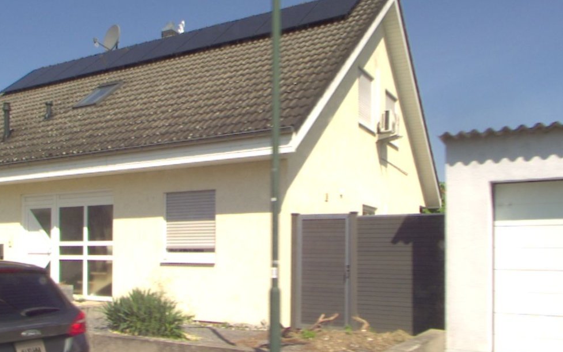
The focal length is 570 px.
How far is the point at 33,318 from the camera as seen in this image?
12.9 ft

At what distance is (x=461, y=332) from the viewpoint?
748cm

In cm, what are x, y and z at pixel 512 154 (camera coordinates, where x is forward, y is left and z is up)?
(750, -284, 23)

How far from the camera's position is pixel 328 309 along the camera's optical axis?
8962 millimetres

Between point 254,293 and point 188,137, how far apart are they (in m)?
2.76

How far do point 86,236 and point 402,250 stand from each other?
646 centimetres

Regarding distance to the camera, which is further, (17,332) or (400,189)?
(400,189)

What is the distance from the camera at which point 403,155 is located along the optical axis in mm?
16055

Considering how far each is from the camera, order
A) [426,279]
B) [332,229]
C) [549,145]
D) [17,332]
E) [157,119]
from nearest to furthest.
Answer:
1. [17,332]
2. [549,145]
3. [426,279]
4. [332,229]
5. [157,119]

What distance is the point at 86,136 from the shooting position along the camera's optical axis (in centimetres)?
1138

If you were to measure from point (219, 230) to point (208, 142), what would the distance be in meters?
1.53

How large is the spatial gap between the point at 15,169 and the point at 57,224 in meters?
1.40

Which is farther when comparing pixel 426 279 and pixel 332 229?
pixel 332 229

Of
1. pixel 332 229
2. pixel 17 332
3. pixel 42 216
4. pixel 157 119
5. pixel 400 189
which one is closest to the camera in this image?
pixel 17 332

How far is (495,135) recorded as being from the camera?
7.62m

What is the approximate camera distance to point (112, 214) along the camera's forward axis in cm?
1134

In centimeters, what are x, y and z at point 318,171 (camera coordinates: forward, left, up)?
(1054, -66, 6)

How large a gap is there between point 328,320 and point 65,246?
6.12 m

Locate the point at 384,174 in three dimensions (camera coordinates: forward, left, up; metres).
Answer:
(14.31, -2.47, 0.01)

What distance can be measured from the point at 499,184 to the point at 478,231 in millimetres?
673

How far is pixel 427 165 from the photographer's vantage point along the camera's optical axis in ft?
57.3

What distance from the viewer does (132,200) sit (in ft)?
35.4
